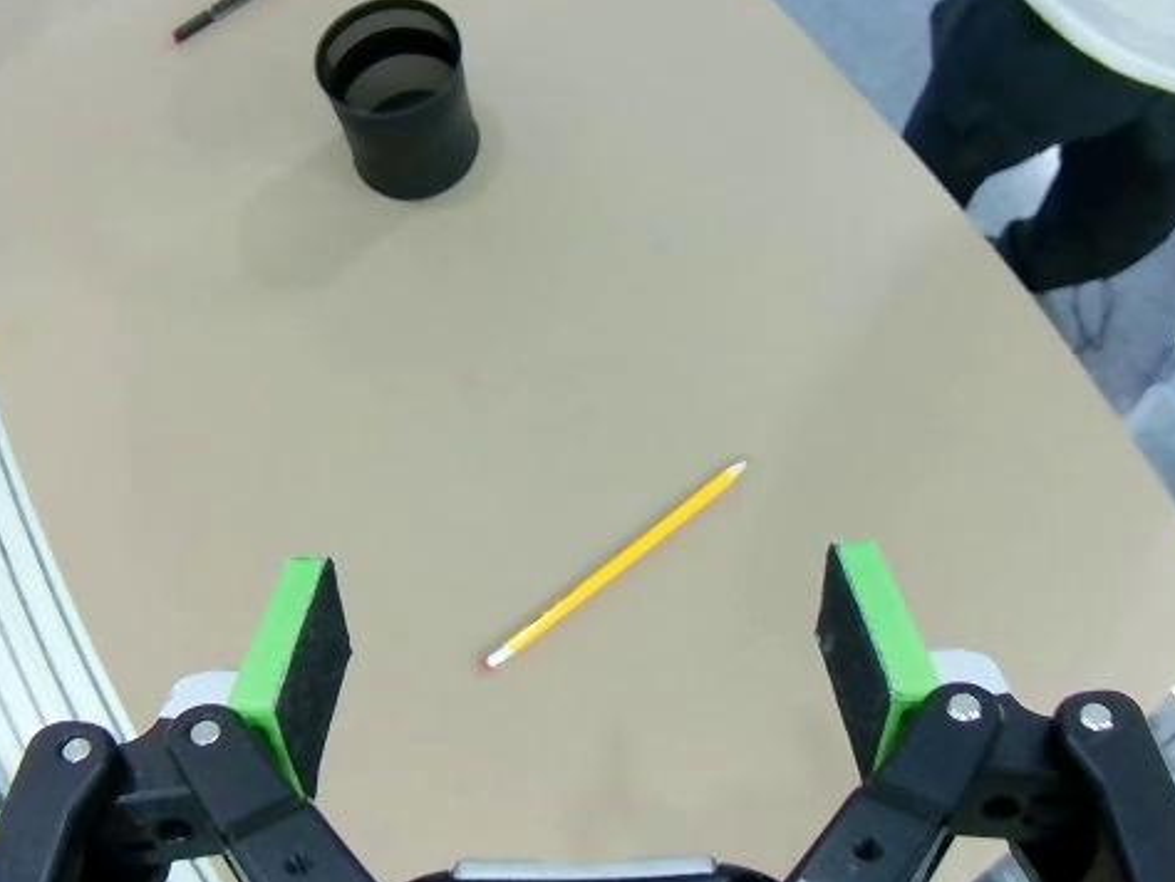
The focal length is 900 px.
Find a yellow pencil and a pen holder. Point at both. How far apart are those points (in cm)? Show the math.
Yellow pencil: at (725, 479), depth ≈ 48.5 cm
Pen holder: at (387, 60), depth ≈ 52.6 cm
Difference across the image ≈ 31.4 cm
Depth difference = 52.6 − 48.5 = 4.1 cm
Total distance = √(difference across the image² + depth difference²) = √(31.4² + 4.1²) = 31.7 cm
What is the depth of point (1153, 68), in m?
0.595
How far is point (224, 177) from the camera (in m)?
0.560
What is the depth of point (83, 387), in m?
0.511
